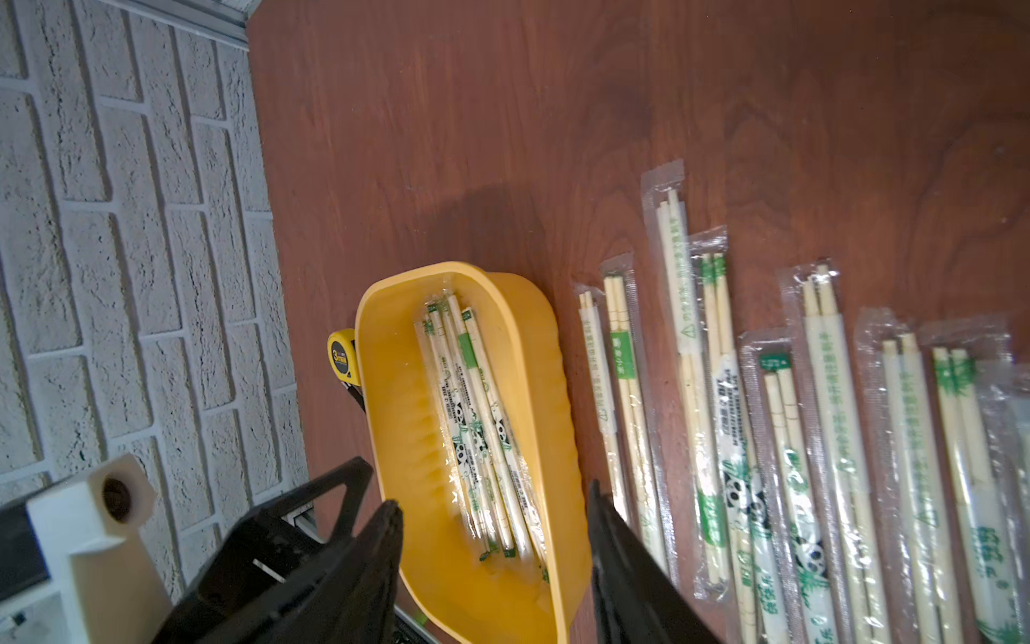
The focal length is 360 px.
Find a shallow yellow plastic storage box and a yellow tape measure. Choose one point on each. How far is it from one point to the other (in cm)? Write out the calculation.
Shallow yellow plastic storage box: pixel (477, 598), depth ≈ 28.1 cm
Yellow tape measure: pixel (341, 338), depth ≈ 38.6 cm
Gap across the image ≈ 23.8 cm
Depth gap = 38.6 - 28.1 = 10.5 cm
Total distance = √(gap across the image² + depth gap²) = √(23.8² + 10.5²) = 26.0 cm
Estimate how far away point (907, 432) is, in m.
0.146
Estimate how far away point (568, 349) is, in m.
0.244
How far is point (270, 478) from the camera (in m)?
0.606
